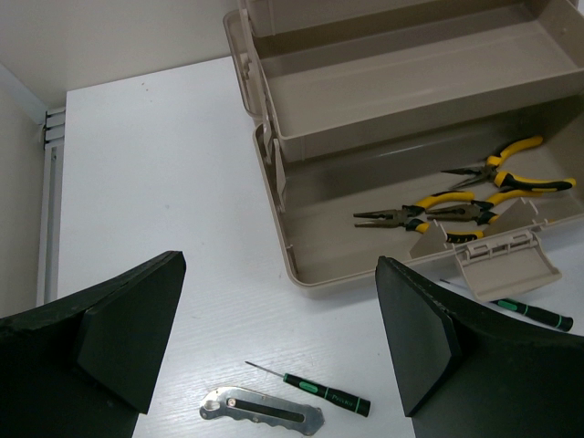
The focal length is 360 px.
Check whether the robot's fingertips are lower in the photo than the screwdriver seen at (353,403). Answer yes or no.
No.

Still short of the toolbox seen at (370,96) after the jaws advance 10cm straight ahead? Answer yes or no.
Yes

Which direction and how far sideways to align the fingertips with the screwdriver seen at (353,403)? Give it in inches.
Around 2.8in right.

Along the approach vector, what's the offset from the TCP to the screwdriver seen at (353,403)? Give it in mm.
Still 10mm.

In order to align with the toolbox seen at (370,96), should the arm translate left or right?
I'd say right.

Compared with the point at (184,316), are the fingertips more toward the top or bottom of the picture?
The fingertips are nearer the top of the picture than the point at (184,316).

